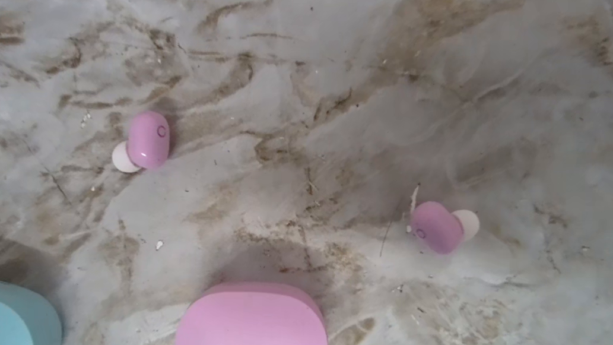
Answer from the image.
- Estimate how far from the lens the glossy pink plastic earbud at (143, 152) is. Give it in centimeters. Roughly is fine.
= 16
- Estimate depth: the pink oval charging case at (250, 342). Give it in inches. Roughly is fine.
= 6
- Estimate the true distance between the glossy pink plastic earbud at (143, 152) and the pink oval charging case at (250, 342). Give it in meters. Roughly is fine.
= 0.08
